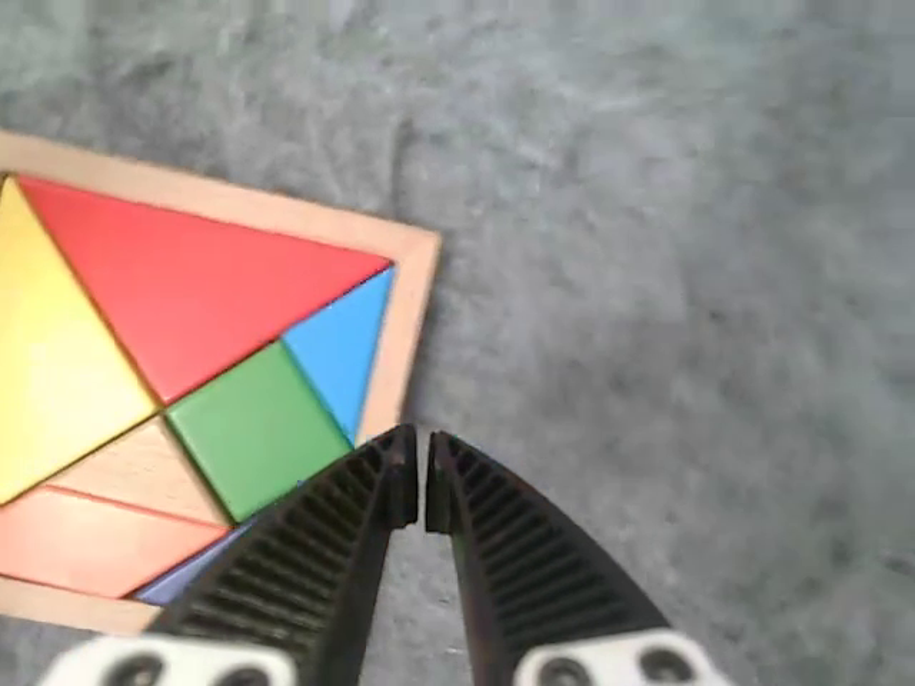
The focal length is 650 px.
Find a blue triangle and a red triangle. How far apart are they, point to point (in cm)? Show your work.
Blue triangle: at (332, 346), depth ≈ 17.6 cm
Red triangle: at (192, 292), depth ≈ 17.3 cm
Gap in the image plane ≈ 3.9 cm
Depth gap = 17.6 − 17.3 = 0.3 cm
Straight-line distance = √(gap in the image plane² + depth gap²) = √(3.9² + 0.3²) = 3.9 cm
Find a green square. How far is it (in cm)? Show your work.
Pixel: (259, 432)
Edge pixels: (199, 468), (314, 392)
Span in pixels = √((314 − 199)² + (468 − 392)²) = 138 px
Actual span ≈ 3.7 cm
Distance = focal length × actual span ÷ span in pixels = 650 × 3.7 ÷ 138 = 17.4 cm
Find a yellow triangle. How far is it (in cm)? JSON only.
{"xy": [72, 392], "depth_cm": 17.5}
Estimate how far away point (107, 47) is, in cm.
17.6
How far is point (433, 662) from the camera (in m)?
0.187
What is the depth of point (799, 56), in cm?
17.9
